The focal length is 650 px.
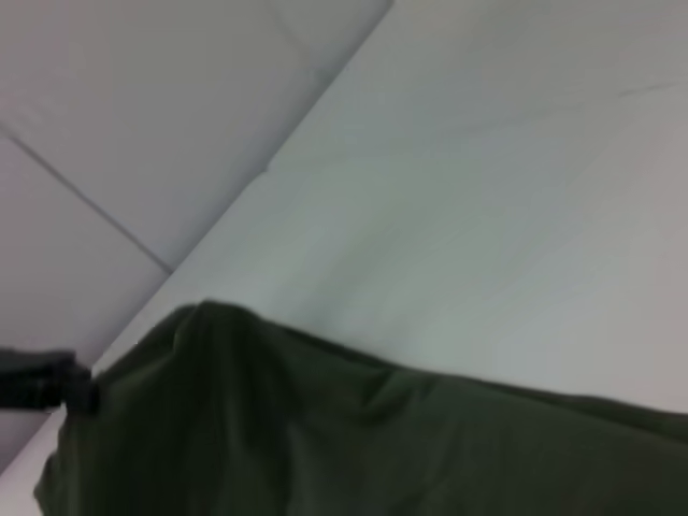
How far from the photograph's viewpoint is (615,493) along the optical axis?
0.856ft

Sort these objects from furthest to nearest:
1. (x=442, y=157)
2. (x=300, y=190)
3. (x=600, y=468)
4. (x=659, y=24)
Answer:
(x=300, y=190)
(x=442, y=157)
(x=659, y=24)
(x=600, y=468)

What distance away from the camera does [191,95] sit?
0.884 metres

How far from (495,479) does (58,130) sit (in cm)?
69.6

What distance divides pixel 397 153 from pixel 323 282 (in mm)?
170

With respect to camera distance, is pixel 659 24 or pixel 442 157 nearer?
pixel 659 24

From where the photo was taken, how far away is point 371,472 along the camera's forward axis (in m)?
0.359

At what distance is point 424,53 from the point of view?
0.802 meters

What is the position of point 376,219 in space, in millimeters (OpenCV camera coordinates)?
(24, -37, 579)

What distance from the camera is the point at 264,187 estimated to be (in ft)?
2.811

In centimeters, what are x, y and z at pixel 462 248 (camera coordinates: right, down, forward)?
(7.9, -0.9, 45.9)

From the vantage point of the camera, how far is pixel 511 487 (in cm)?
29.5

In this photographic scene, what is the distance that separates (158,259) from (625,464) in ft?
2.342

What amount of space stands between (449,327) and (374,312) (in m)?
0.082

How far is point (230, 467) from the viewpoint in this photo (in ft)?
1.384

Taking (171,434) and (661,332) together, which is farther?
(171,434)

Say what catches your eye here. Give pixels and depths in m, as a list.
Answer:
- shirt (323, 430): 0.401 m

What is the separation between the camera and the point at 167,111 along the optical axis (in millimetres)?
867
